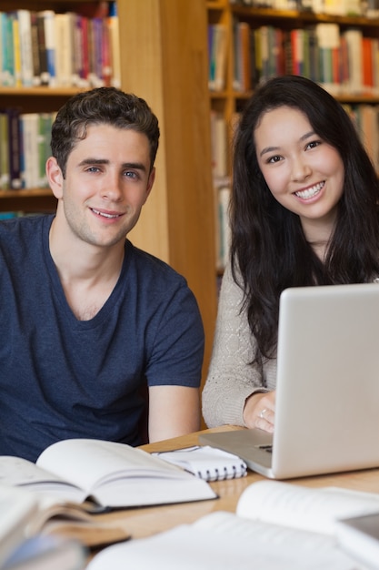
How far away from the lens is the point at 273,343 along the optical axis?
6.35 ft

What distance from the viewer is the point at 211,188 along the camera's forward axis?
316 centimetres

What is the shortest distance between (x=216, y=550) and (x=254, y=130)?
1411mm

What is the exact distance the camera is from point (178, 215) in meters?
3.04

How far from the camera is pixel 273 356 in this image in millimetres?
1941

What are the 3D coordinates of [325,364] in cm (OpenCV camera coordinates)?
(19, 11, 116)

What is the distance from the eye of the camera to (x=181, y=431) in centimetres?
186

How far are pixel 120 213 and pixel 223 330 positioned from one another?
36cm

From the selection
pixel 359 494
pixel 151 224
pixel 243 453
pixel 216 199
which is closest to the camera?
pixel 359 494

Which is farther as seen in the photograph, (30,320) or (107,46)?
(107,46)

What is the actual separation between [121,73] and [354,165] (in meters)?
1.23

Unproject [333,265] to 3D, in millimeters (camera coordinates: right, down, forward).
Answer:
(336, -46, 1998)

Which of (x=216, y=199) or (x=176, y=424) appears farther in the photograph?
(x=216, y=199)

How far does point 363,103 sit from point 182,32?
1549 millimetres

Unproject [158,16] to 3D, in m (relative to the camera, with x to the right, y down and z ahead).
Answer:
(-0.10, -0.91, 2.89)

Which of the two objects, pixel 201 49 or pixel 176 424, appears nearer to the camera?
pixel 176 424

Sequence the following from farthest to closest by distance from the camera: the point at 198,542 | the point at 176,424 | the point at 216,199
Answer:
the point at 216,199 → the point at 176,424 → the point at 198,542

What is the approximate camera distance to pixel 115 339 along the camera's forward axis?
189cm

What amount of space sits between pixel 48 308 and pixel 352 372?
2.83ft

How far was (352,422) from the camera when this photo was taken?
1.21m

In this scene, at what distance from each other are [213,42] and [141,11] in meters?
0.76

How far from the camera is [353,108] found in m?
4.18

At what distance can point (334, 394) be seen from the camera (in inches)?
46.6
